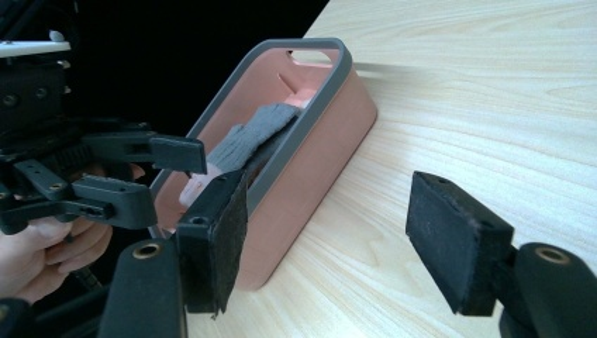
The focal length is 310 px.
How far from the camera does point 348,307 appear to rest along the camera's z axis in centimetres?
24.9

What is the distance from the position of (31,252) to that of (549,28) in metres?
0.421

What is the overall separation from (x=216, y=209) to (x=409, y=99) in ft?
0.971

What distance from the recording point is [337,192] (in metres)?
0.317

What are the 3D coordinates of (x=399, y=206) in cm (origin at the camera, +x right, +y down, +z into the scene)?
(8.8, 3.3, 26.6)

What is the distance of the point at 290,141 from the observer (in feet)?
0.860

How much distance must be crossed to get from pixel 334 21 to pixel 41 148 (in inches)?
17.47

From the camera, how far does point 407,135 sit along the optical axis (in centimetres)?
29.7

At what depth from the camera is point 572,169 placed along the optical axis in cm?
20.1

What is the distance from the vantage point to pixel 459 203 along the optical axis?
7.0 cm

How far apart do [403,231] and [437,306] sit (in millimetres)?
61

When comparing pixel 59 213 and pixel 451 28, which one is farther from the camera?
pixel 451 28

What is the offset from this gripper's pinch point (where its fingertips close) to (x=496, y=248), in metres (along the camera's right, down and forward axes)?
(0.032, 0.010, -0.050)

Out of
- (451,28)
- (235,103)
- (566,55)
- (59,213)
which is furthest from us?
(235,103)

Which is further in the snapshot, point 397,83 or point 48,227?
point 397,83

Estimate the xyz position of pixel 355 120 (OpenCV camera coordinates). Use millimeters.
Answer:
(58, -49, 308)

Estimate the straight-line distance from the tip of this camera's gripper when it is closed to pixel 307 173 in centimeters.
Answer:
17.9

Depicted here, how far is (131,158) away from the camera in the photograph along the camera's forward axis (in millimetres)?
217

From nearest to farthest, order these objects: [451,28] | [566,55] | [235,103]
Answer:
1. [566,55]
2. [451,28]
3. [235,103]

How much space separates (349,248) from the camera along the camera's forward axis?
0.903ft

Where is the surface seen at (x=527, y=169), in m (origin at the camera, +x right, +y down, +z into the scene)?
(0.164, 0.001, 0.217)

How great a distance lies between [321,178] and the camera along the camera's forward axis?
12.06 inches

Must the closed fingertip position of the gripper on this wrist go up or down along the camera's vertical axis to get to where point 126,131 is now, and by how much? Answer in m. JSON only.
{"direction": "up", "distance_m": 0.034}

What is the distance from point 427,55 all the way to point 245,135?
0.714 ft

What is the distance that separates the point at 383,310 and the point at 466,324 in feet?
0.187

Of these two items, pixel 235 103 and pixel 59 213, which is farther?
pixel 235 103

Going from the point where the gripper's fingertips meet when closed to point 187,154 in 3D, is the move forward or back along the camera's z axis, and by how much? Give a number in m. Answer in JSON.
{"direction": "forward", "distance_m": 0.096}
